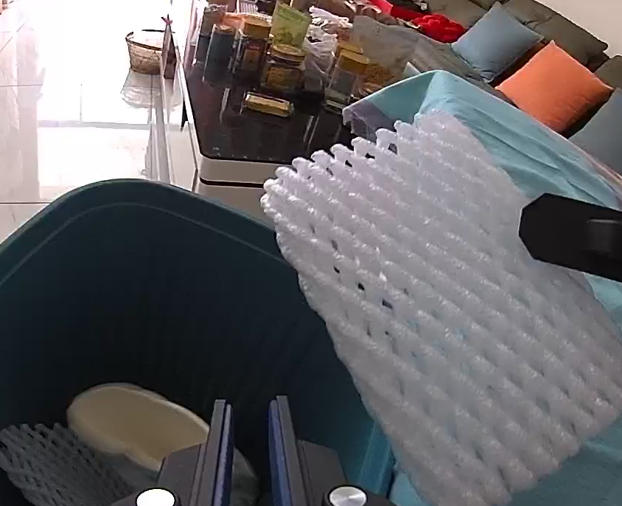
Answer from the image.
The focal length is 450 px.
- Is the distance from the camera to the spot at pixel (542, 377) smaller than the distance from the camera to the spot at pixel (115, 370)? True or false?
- True
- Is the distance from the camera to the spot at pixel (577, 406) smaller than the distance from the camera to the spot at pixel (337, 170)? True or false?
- True
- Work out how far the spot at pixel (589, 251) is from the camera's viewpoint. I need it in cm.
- Roughly 10.9 cm
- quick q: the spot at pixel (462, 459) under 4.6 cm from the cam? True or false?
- False
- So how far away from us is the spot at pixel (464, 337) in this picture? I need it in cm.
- Roughly 11.3 cm
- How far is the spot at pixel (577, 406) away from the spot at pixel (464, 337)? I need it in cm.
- Roughly 3.8 cm
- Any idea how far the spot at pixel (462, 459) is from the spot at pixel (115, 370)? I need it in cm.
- Roughly 24.5 cm
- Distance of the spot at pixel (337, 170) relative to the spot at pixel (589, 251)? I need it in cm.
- Roughly 8.3 cm
